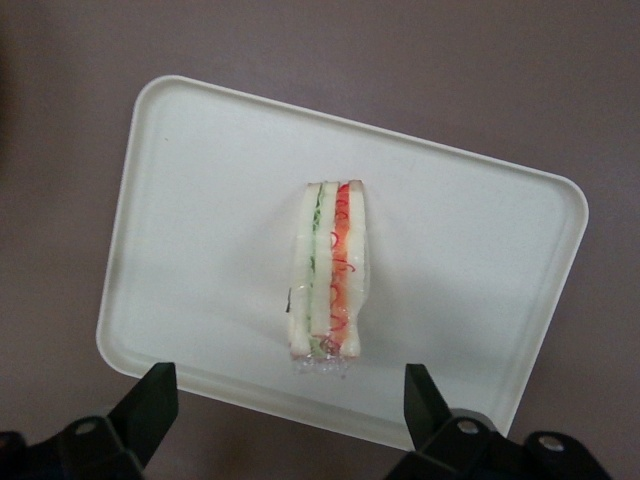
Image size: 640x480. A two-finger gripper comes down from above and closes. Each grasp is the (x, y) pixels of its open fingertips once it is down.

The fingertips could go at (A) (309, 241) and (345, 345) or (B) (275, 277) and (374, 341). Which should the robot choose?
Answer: B

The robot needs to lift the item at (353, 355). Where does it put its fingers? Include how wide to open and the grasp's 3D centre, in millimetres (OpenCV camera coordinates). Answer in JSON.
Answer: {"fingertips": [[280, 268], [379, 272]], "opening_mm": 74, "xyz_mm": [5, 19, 288]}

